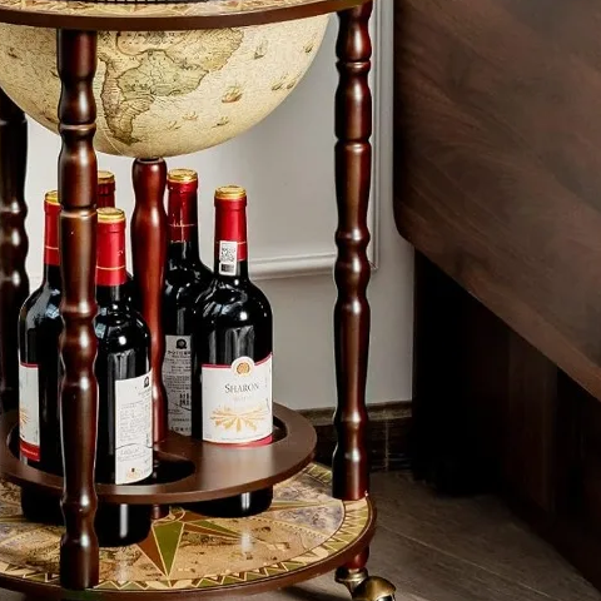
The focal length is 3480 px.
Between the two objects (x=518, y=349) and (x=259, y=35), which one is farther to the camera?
(x=518, y=349)

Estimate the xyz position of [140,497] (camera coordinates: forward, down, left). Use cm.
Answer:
(386, 22, 18)

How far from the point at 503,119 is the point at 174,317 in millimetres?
457

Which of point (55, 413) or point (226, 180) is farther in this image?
point (226, 180)

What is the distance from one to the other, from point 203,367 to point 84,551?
14.1 inches

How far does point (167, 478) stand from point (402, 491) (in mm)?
1001

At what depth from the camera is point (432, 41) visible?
14.7 feet

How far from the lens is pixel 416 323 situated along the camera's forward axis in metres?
4.95

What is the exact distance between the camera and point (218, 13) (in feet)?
11.3

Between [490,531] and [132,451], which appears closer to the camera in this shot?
[132,451]

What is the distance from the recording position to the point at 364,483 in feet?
14.0

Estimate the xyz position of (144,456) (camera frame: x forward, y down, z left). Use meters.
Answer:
(3.93, 0.18, 0.18)

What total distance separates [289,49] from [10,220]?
68cm

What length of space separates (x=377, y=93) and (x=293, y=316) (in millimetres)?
345

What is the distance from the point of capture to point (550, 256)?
396 centimetres

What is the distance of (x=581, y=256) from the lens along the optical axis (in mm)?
3836

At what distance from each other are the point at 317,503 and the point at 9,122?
23.7 inches

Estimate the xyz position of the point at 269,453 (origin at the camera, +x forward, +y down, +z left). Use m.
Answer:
(4.07, 0.18, 0.04)

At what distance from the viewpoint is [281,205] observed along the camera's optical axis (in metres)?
4.79

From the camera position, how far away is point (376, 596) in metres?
4.23

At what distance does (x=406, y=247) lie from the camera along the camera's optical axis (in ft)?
16.2
